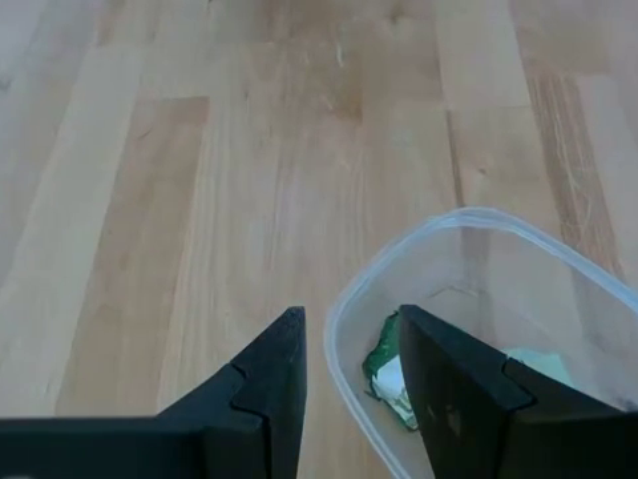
The camera is separated from the point at (32, 23) by 30.6cm.
Along the camera's viewing axis, the point at (554, 63) is 25.0cm out.
In terms of distance to the camera, between the point at (622, 317) and the point at (184, 402) the larger belongs to the point at (622, 317).
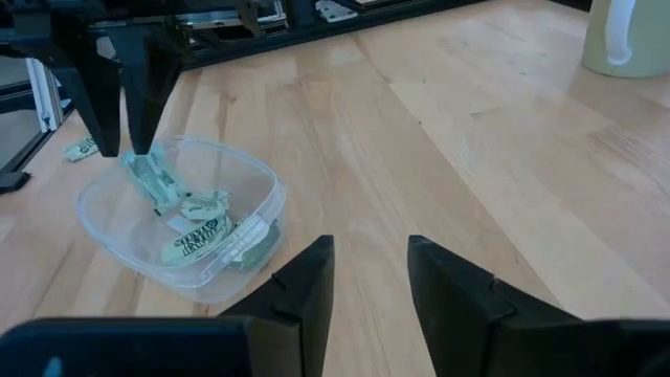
The camera is separated from the point at (468, 234) by 21.1cm.
Along the camera's viewing axis, the point at (74, 116) is 46.2cm out.
In terms of distance to the camera, between the point at (391, 186) and the point at (136, 302) the larger belongs to the point at (391, 186).
